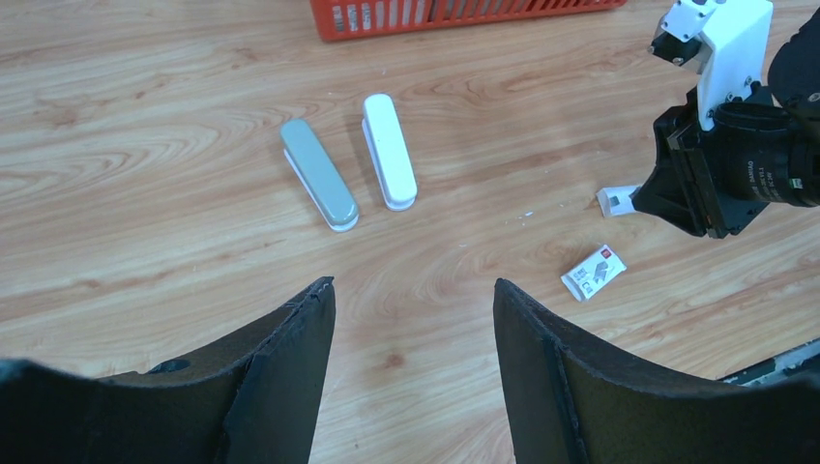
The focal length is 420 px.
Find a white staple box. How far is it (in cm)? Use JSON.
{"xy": [593, 272], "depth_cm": 39.9}
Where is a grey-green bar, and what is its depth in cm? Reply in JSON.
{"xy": [319, 187], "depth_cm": 36.5}
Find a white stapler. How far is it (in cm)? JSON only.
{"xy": [391, 151], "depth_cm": 38.0}
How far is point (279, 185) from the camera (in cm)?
40.5
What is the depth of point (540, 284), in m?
0.409
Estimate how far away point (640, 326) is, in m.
0.410
